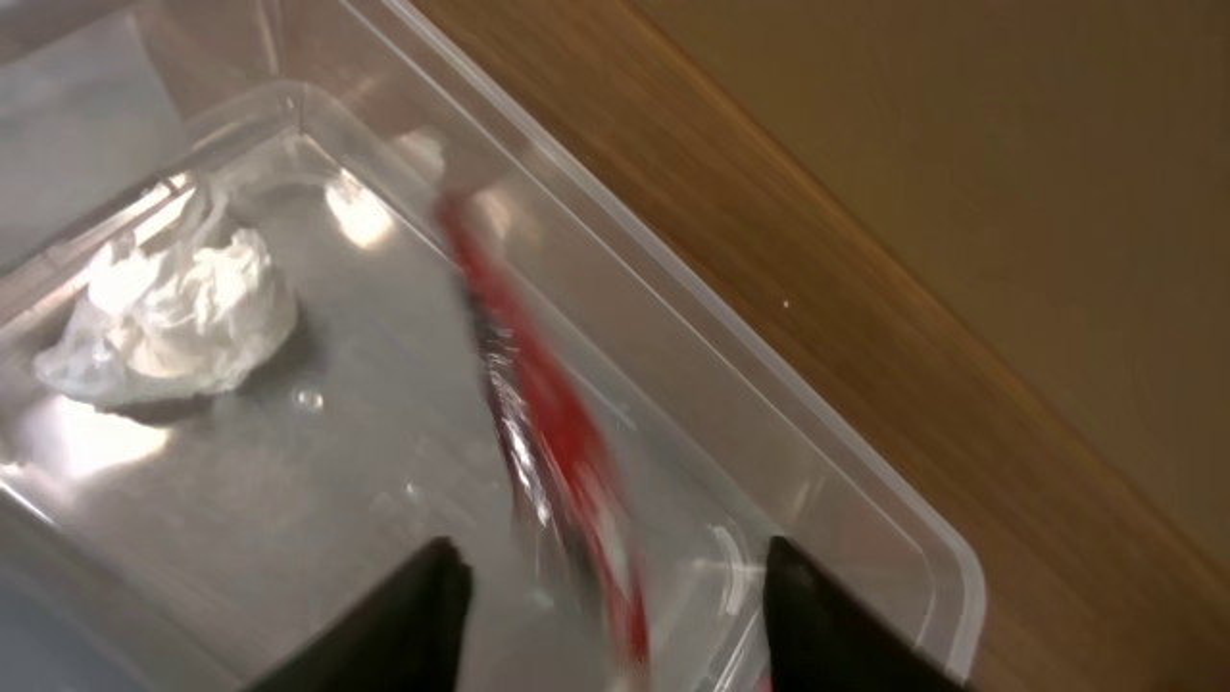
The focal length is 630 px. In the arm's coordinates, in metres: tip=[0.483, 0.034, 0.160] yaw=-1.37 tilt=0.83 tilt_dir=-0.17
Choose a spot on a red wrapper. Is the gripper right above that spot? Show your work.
Red wrapper: pixel (548, 433)
Where the gripper would land: (451, 549)
Offset right in the picture: about 0.037 m
Offset up in the picture: about 0.049 m
Picture right, in the arm's axes = (cos(yaw), sin(yaw)) = (cos(-1.37), sin(-1.37)) = (0.199, -0.980)
Picture up, in the arm's axes = (-sin(yaw), cos(yaw)) = (0.980, 0.199)
Move = offset right * picture right + offset up * picture up = 0.037 * (0.199, -0.980) + 0.049 * (0.980, 0.199) = (0.055, -0.027) m
Target = tip + move = (0.483, 0.034) + (0.055, -0.027) = (0.538, 0.007) m
Distance to move = sqrt(0.055^2 + (-0.027)^2) = 0.061 m
Lined up (within 0.02 m)? 0.061 >= 0.02, so no
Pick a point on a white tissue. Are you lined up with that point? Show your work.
White tissue: pixel (183, 318)
Where the gripper would land: (451, 549)
Offset right in the picture: about -0.094 m
Offset up in the picture: about 0.067 m
Picture right, in the arm's axes = (cos(yaw), sin(yaw)) = (cos(-1.37), sin(-1.37)) = (0.199, -0.980)
Picture up, in the arm's axes = (-sin(yaw), cos(yaw)) = (0.980, 0.199)
Move = offset right * picture right + offset up * picture up = -0.094 * (0.199, -0.980) + 0.067 * (0.980, 0.199) = (0.047, 0.105) m
Target = tip + move = (0.483, 0.034) + (0.047, 0.105) = (0.530, 0.139) m
Distance to move = sqrt(0.047^2 + 0.105^2) = 0.115 m
Lined up (within 0.02 m)? 0.115 >= 0.02, so no
